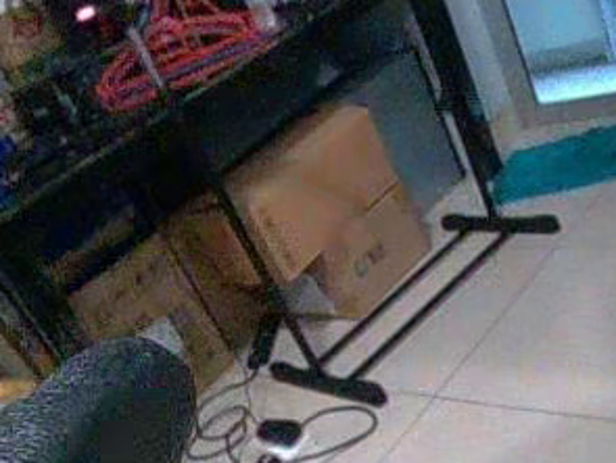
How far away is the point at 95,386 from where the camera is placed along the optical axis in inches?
2.99

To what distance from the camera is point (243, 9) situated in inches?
68.48

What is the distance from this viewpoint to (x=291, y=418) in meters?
1.72

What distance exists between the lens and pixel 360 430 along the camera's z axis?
1580 mm

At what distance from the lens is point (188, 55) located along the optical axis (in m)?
1.54
